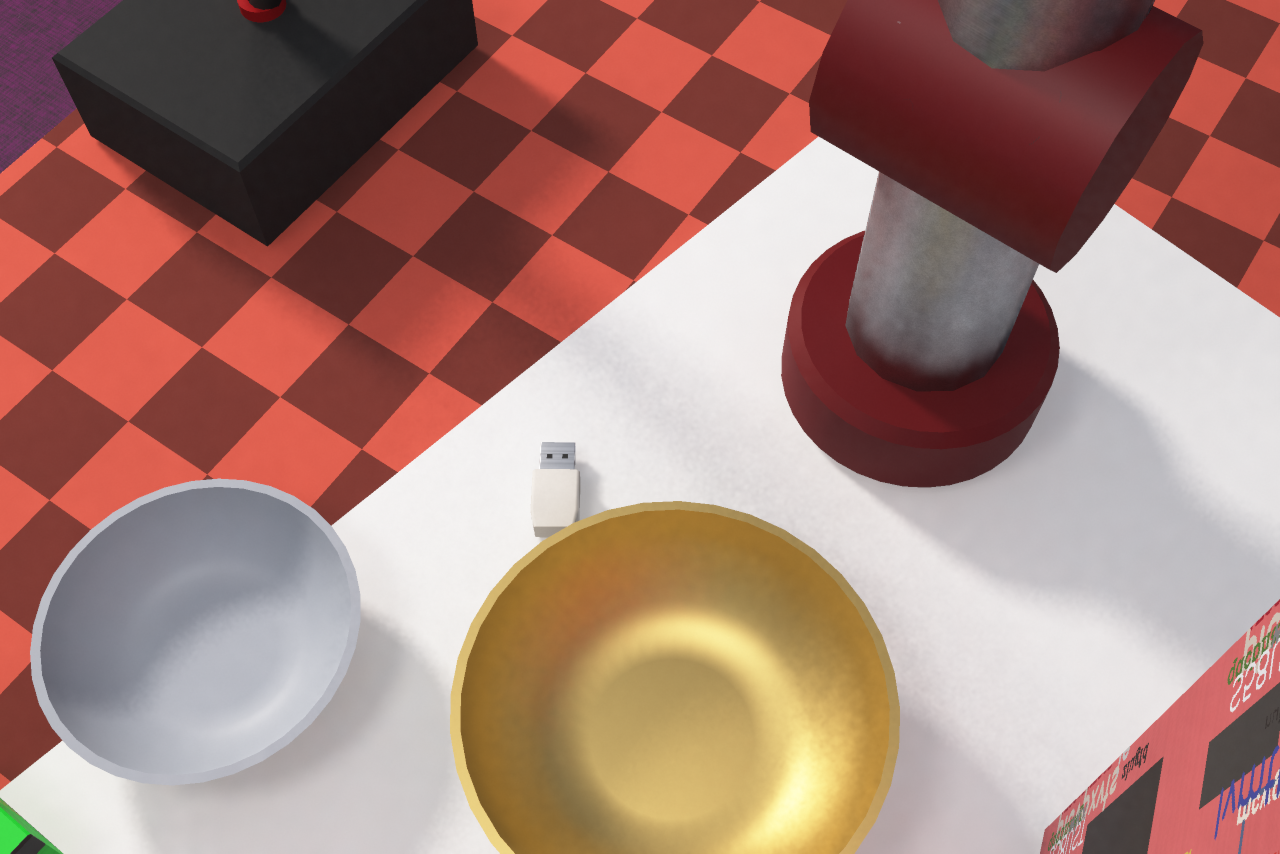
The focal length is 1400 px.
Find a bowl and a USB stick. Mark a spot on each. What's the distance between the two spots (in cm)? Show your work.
Bowl: pixel (195, 632), depth ≈ 45.0 cm
USB stick: pixel (555, 489), depth ≈ 46.9 cm
Offset across the image ≈ 12.3 cm
Depth offset = 46.9 - 45.0 = 1.9 cm
Distance = √(offset across the image² + depth offset²) = √(12.3² + 1.9²) = 12.4 cm
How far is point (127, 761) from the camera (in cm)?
41.3
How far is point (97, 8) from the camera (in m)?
1.838
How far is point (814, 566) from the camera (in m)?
0.428
